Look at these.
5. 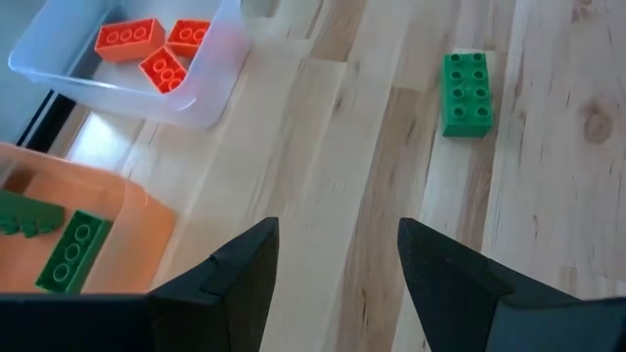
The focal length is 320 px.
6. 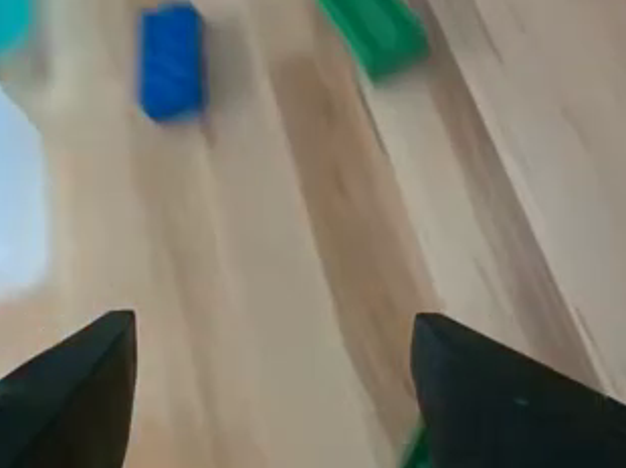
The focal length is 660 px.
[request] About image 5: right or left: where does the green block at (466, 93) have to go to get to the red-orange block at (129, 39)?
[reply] Left
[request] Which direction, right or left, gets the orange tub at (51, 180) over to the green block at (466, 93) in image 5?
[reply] Right
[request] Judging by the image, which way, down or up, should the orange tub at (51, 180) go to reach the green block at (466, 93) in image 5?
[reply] Up
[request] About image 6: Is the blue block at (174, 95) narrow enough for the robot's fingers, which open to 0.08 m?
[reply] Yes
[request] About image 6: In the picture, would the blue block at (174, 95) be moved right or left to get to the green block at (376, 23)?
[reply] Right
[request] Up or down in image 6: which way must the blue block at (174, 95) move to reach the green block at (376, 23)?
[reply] Up
